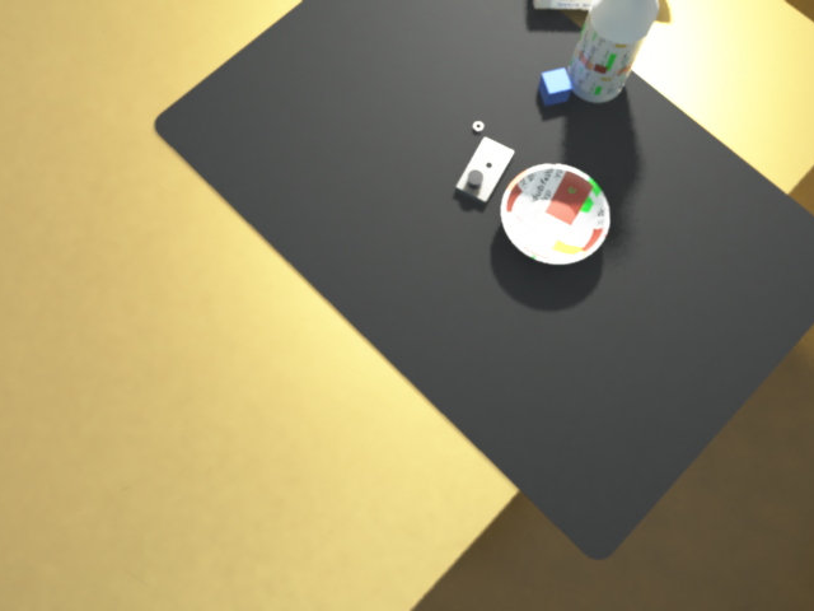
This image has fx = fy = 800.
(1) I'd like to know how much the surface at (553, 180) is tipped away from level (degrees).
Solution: Roughly 47 deg
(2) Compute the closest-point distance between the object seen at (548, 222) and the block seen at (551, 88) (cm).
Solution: Roughly 9 cm
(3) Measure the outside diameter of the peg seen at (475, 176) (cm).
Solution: Roughly 2 cm
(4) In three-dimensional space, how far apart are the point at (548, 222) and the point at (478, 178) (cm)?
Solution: Roughly 9 cm
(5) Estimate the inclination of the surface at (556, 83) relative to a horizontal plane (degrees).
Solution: Roughly 1 deg
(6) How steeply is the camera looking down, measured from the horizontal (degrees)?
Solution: Roughly 72 deg
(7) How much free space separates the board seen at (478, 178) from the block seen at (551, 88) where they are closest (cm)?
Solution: Roughly 7 cm
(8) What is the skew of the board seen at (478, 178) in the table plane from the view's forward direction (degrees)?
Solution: Roughly 25 deg
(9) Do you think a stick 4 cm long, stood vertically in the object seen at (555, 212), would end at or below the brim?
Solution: No
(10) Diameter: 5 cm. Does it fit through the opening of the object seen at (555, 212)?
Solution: Yes
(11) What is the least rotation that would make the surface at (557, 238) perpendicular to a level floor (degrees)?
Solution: Roughly 90 deg
